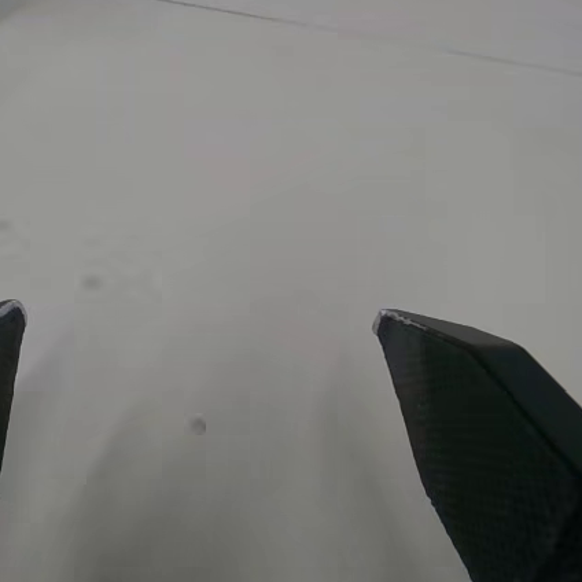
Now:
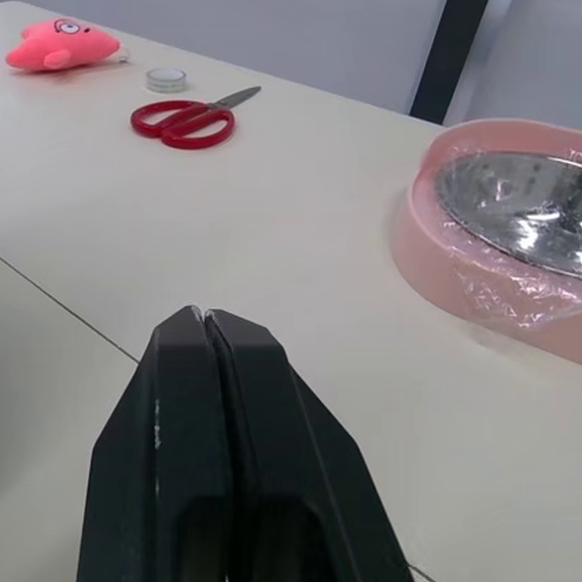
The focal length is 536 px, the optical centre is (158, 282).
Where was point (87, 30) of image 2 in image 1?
out of view
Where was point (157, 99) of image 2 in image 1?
out of view
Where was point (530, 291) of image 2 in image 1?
out of view
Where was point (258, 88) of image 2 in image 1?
out of view
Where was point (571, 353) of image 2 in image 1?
out of view
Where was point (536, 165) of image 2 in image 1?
out of view
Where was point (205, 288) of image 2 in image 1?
out of view
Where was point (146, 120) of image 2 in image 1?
out of view
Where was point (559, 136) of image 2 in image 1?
out of view
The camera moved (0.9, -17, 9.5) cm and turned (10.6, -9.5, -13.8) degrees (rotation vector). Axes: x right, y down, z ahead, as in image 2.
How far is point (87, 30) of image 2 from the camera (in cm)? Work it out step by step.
Match in image 1: out of view, so can't triangulate
Depth by eye ≈ 56.4 cm
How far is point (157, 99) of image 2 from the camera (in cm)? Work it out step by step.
Match in image 1: out of view, so can't triangulate
Depth by eye ≈ 52.0 cm
